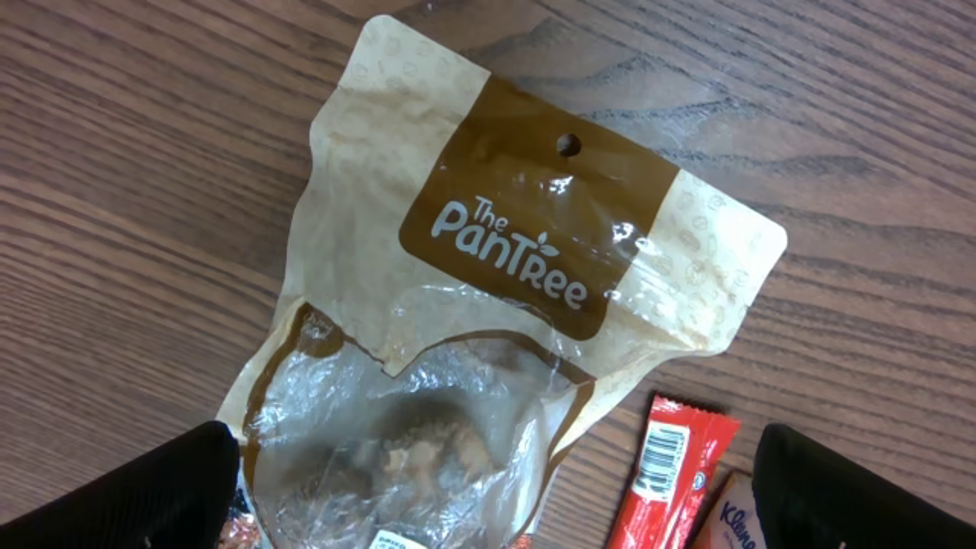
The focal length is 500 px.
Operator: Compared with the jaws, is the printed barcode located at (665, 441) on the left or the right?
Robot: Right.
Operator: left/right + up/down from the tool axis to the tan PanTree snack bag located at (520, 261)
No need to be exact.
Robot: 1 cm to the right / 1 cm up.
Operator: Is the tan PanTree snack bag located at (520, 261) still farther away than 3.7 cm along the line the tool tip is pointing?
Robot: Yes.
Operator: If we only count the gripper's forward direction, how far is the printed barcode located at (665, 441) from the fingertips? No need to be exact.
Robot: 7 cm.
